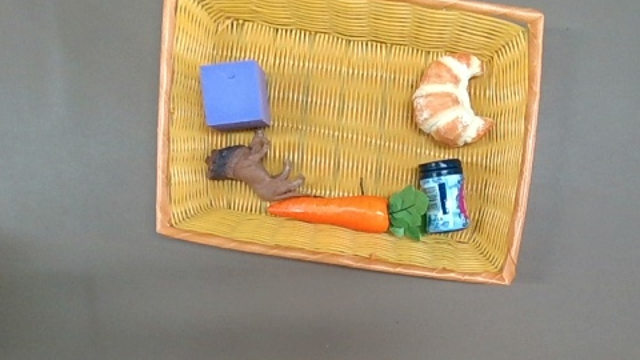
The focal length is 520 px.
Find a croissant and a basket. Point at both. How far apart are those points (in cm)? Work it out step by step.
Croissant: at (444, 112), depth ≈ 55.5 cm
Basket: at (343, 50), depth ≈ 59.4 cm
Offset across the image ≈ 13.9 cm
Depth offset = 59.4 - 55.5 = 3.9 cm
Distance = √(offset across the image² + depth offset²) = √(13.9² + 3.9²) = 14.4 cm
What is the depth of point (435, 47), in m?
0.585
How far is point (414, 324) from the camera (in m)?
0.625
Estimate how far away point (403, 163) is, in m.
0.607
